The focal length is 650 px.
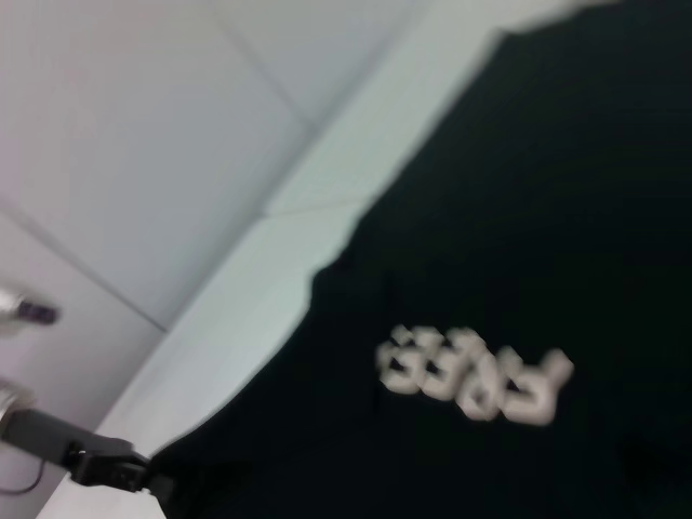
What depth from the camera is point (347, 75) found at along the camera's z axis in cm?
109.8

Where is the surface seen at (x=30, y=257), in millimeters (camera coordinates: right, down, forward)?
(-411, -4, 844)

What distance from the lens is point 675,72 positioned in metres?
0.534

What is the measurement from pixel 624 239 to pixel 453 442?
0.173 meters

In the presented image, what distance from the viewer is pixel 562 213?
0.497m

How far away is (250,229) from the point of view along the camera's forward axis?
1.008 meters

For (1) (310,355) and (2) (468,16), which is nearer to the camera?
(1) (310,355)

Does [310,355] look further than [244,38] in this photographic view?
No

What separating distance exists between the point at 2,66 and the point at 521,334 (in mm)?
720

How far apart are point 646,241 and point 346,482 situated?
253 mm

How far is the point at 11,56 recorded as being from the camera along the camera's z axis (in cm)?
81.5

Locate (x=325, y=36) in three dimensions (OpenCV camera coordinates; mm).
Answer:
(-43, -365, 1066)

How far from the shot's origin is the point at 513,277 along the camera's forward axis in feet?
1.582

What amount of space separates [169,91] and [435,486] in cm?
72.3

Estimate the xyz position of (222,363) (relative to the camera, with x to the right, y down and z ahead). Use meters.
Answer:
(-0.142, 0.112, 0.716)

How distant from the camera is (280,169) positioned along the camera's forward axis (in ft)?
3.416

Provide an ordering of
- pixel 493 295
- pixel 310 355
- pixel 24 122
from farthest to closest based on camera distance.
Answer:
pixel 24 122 → pixel 310 355 → pixel 493 295

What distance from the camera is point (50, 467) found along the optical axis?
2.852 feet

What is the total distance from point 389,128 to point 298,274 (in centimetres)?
26.4

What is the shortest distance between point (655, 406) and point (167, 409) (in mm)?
544

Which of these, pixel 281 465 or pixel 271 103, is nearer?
pixel 281 465

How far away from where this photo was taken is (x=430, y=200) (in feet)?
2.141

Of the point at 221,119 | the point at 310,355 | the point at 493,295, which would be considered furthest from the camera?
the point at 221,119
